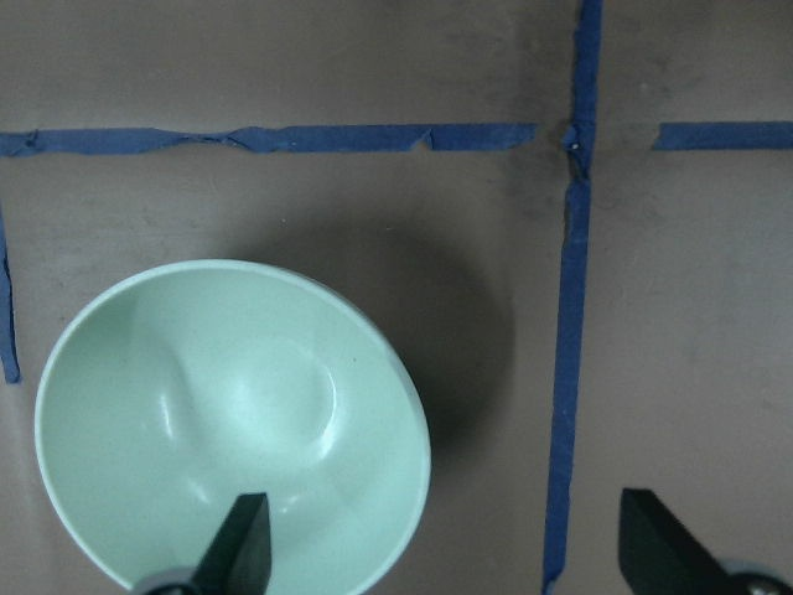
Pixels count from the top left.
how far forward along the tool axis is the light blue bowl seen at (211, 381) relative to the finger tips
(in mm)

83 millimeters

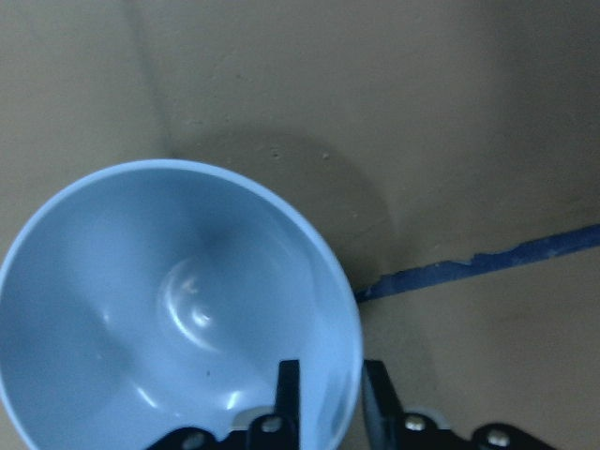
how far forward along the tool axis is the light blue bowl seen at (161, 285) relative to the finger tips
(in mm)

39 millimeters

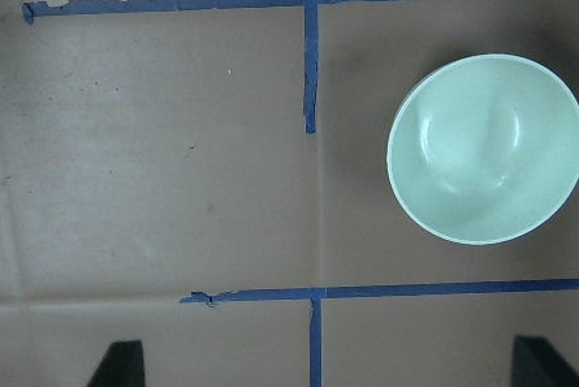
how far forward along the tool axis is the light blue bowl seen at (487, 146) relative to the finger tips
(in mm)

300 millimeters

